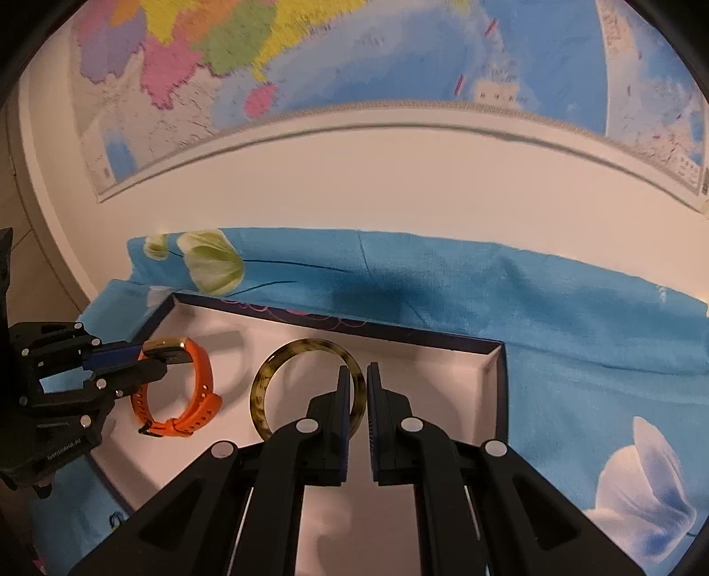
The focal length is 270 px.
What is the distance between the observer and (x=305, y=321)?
0.193m

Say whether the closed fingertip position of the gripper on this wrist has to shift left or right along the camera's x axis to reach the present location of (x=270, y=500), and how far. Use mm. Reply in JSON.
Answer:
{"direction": "left", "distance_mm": 21}

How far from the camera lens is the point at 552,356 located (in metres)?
0.162

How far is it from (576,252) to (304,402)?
24.8cm

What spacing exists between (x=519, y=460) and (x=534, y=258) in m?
0.183

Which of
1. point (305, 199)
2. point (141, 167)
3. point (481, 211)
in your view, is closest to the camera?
point (481, 211)

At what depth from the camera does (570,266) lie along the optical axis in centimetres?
17.5

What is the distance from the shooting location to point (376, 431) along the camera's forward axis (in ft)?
0.260

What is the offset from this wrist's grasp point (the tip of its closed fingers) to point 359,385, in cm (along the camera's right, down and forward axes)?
(0.0, 0.3, 0.4)

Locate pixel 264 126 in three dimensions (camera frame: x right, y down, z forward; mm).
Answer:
(-80, -158, 190)

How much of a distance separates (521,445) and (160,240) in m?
0.482

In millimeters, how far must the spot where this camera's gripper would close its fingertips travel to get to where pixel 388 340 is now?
56

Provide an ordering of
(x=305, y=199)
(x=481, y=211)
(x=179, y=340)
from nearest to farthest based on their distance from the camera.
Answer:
(x=179, y=340) < (x=481, y=211) < (x=305, y=199)

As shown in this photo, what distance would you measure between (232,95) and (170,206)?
19.7cm

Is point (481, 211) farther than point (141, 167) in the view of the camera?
No

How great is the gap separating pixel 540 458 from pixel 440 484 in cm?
12.0

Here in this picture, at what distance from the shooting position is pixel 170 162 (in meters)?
0.242

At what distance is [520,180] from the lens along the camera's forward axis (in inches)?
6.28

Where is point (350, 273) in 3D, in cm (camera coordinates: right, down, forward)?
(-0.5, -2.9, 23.8)

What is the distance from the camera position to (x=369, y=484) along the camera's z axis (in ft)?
0.419

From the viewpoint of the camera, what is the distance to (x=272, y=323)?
0.670 ft

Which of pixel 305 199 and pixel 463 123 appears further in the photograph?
pixel 305 199

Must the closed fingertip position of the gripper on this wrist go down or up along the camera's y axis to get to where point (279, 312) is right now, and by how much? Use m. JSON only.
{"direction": "up", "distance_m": 0.032}

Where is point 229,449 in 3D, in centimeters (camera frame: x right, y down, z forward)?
(-3.8, 4.2, 6.6)

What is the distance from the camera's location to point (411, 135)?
16.7 centimetres

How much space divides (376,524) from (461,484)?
0.095 metres

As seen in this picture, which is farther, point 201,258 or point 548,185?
point 201,258
